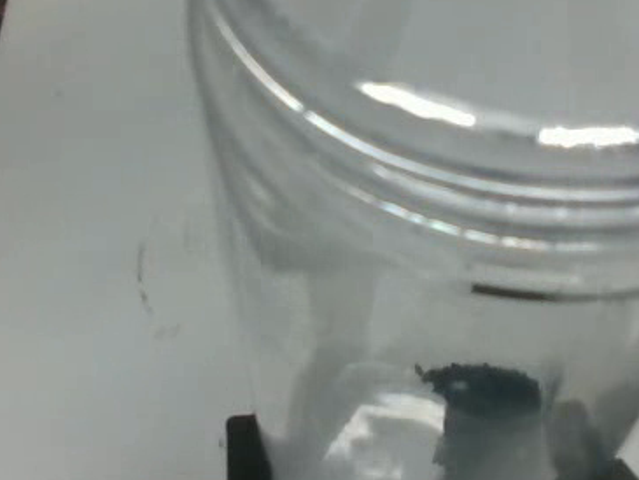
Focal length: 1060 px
In three-dimensional space, how far apart are point x=46, y=120 and point x=35, y=372, in millimetres? Tell me briefly.
Looks like 154 millimeters.
I want to know how far point x=30, y=300 is from the camera. Measure in millimetres. Tell me briefly.
Estimated at 462 millimeters.
the depth at point x=161, y=323, in millimetres? Tell me briefly.
Estimated at 432 millimeters.
